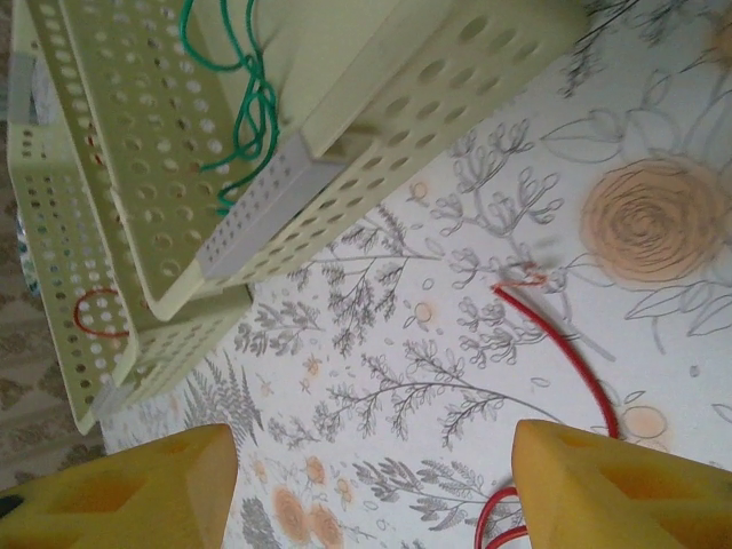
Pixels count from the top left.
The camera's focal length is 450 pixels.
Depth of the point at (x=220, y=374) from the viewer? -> From where the picture was taken, the point at (x=220, y=374) is about 0.359 m away.
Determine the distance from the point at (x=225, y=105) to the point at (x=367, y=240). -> The segment joining the point at (x=225, y=105) and the point at (x=367, y=240) has a length of 0.146 m.
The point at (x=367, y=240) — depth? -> Seen from the camera, the point at (x=367, y=240) lies at a depth of 0.223 m.
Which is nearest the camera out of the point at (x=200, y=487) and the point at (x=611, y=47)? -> For the point at (x=200, y=487) versus the point at (x=611, y=47), closer to the camera is the point at (x=200, y=487).
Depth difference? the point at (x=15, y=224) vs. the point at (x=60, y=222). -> The front-to-back separation from the point at (x=60, y=222) back to the point at (x=15, y=224) is 0.261 m.
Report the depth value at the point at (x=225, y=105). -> The estimated depth of the point at (x=225, y=105) from the camera is 0.288 m.
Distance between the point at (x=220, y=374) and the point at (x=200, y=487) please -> The distance separating the point at (x=220, y=374) and the point at (x=200, y=487) is roughly 0.301 m.
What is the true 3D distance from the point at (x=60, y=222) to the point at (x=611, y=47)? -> Measured point to point, the point at (x=60, y=222) and the point at (x=611, y=47) are 0.497 m apart.
